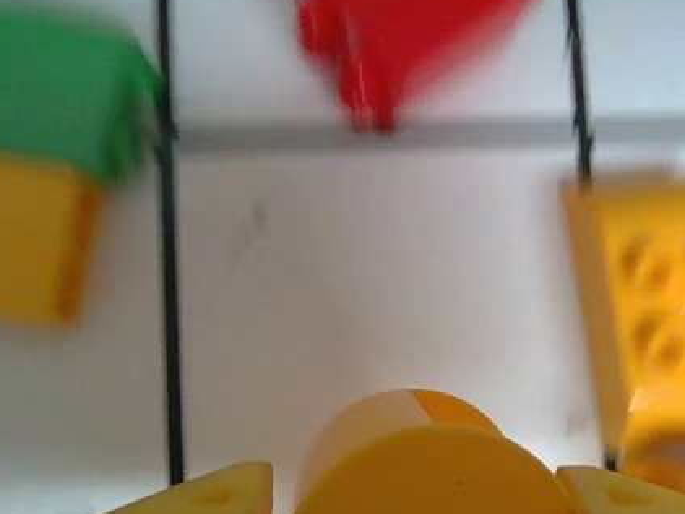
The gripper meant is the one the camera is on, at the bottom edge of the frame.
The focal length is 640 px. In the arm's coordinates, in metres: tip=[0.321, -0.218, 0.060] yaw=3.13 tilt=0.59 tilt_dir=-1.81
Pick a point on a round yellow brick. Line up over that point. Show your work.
Round yellow brick: pixel (401, 441)
Where the gripper would land: (370, 443)
Error right in the image ≈ -0.004 m
Error up in the image ≈ 0.011 m
Image right, in the arm's axes = (cos(yaw), sin(yaw)) = (cos(3.13), sin(3.13)) = (-1.000, 0.012)
Image up, in the arm's axes = (-sin(yaw), cos(yaw)) = (-0.012, -1.000)
Move = error right × image right + error up × image up = -0.004 × (-1.000, 0.012) + 0.011 × (-0.012, -1.000) = (0.004, -0.011) m
Goal = tip + move = (0.321, -0.218) + (0.004, -0.011) = (0.325, -0.229) m
Distance to move = √(0.004² + (-0.011)²) = 0.012 m
Lined up before the move (within 0.02 m)? 0.012 < 0.02, so yes
